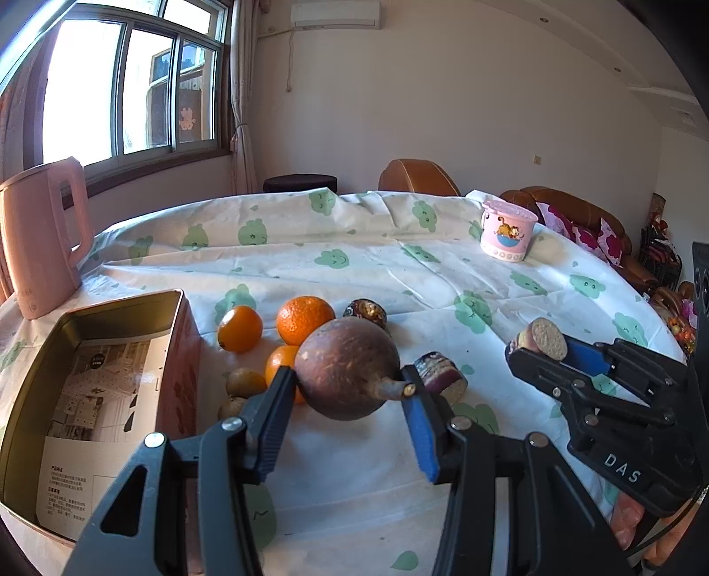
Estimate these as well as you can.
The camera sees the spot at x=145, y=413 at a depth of 138 mm.
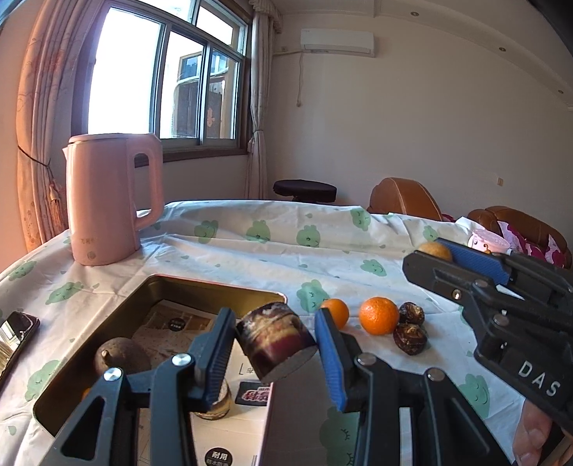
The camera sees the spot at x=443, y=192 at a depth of 2203 mm.
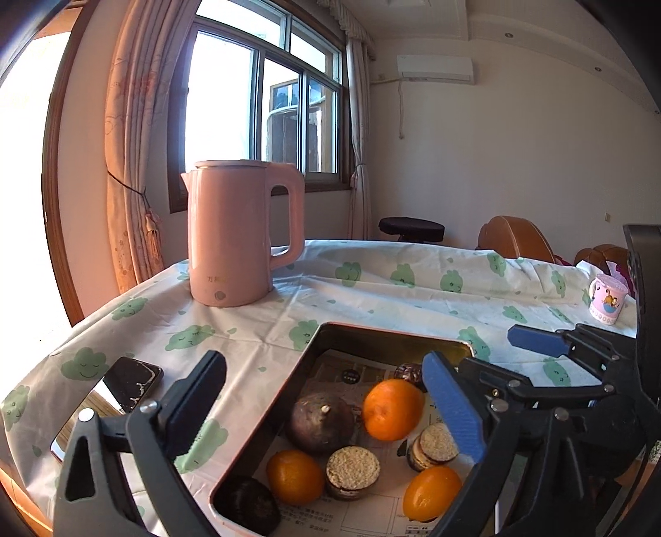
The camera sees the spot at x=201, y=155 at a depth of 1038 mm.
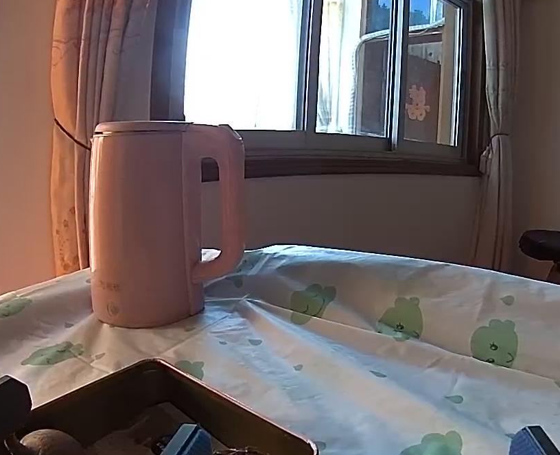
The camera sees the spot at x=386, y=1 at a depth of 1764 mm.
